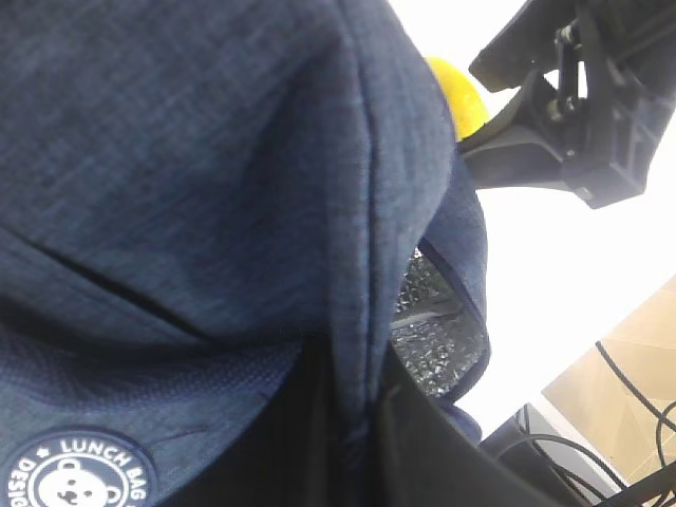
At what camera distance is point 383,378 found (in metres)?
0.09

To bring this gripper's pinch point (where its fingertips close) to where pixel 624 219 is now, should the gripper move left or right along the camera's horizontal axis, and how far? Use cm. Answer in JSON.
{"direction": "right", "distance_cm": 20.2}

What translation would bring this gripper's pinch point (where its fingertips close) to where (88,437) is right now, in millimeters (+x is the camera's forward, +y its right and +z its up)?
(2, -61, -12)

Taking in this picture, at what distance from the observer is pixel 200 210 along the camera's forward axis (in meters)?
0.10

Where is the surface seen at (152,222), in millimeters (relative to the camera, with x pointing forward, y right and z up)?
(103, -37, 3)

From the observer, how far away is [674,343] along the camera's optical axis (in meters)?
1.39

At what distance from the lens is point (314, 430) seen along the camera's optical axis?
0.08m

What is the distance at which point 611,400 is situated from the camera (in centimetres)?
138.6

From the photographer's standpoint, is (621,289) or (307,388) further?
(621,289)

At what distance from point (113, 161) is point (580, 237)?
34.1 cm

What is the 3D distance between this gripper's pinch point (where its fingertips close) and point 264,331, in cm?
2.4

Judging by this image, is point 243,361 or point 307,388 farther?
point 243,361

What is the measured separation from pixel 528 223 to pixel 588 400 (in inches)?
48.15

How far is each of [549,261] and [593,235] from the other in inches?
1.56

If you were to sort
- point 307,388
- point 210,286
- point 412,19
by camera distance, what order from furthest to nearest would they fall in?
1. point 412,19
2. point 210,286
3. point 307,388

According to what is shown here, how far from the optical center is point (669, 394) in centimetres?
140.7

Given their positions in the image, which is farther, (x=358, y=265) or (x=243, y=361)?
(x=243, y=361)

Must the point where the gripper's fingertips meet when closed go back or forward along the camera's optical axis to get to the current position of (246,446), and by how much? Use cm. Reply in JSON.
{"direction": "back", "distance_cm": 4.4}

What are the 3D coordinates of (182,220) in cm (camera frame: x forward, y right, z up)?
(10.4, -3.1, 0.3)

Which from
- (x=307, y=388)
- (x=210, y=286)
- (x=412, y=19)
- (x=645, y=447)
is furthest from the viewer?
(x=645, y=447)

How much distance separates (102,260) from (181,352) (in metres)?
0.03

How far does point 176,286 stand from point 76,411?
36 mm

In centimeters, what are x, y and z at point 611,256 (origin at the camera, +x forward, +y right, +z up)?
(37.4, 19.5, -1.4)

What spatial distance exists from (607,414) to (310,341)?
1530 mm

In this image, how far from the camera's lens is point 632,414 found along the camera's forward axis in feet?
4.64

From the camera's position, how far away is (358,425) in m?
0.09

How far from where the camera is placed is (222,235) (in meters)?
0.11
